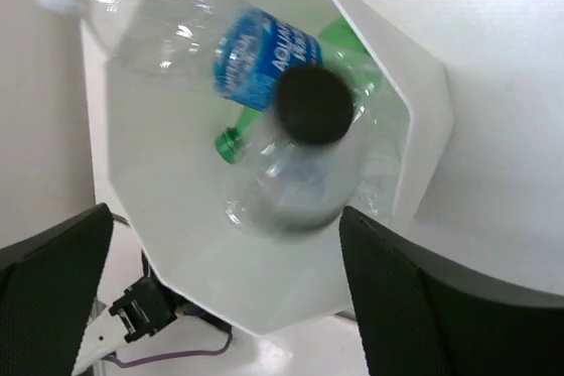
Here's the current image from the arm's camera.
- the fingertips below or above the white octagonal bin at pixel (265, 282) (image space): above
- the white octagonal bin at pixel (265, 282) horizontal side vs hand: right
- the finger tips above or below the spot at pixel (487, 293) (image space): above
